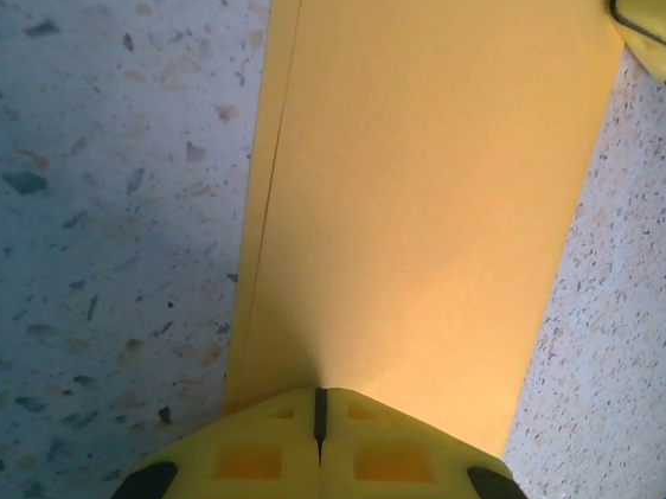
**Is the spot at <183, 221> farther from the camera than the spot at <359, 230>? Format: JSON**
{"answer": false}

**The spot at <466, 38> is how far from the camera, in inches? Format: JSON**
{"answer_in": 3.5}

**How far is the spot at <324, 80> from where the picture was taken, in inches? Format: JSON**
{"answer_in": 2.9}

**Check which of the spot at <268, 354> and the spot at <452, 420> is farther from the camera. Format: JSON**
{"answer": "spot at <452, 420>"}

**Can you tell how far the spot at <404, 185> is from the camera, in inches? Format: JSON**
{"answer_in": 3.6}

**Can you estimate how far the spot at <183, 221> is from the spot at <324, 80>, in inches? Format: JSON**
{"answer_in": 1.2}

